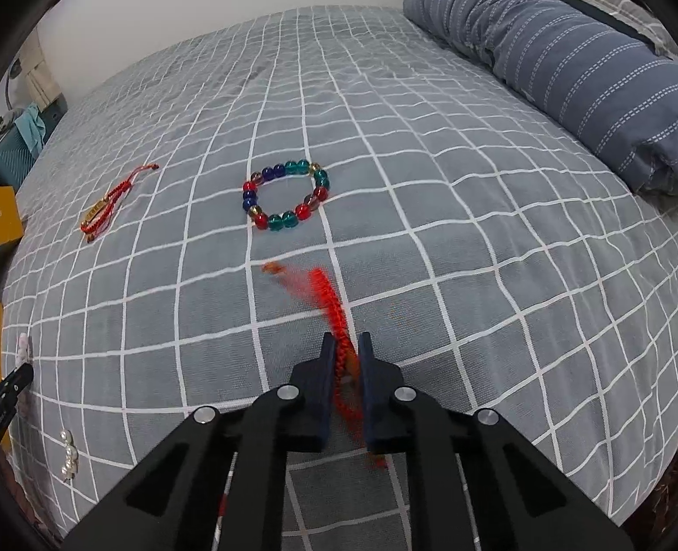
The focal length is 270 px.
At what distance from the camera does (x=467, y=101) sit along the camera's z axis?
26.7 cm

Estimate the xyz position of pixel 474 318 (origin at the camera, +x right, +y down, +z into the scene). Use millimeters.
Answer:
(73, 23, 131)

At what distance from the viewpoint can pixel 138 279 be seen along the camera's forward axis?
14.8 cm

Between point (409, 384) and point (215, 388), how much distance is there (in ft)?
0.318

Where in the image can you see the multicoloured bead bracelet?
(286, 195)

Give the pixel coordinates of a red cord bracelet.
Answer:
(332, 304)

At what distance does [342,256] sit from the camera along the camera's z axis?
15.0 centimetres

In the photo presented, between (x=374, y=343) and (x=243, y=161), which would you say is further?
(x=243, y=161)

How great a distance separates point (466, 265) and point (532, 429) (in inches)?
4.12

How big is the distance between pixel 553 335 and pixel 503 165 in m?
0.145

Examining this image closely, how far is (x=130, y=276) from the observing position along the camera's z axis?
15.0cm

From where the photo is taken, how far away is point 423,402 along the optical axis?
7.1 centimetres

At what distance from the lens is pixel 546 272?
139mm

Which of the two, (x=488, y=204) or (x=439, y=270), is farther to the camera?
(x=488, y=204)

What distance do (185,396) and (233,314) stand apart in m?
0.054

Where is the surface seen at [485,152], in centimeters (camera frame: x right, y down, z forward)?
(12.7, -10.8, 19.2)

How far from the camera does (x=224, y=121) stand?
259mm

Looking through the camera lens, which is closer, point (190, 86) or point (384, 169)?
point (384, 169)

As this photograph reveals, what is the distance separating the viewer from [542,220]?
0.511 feet
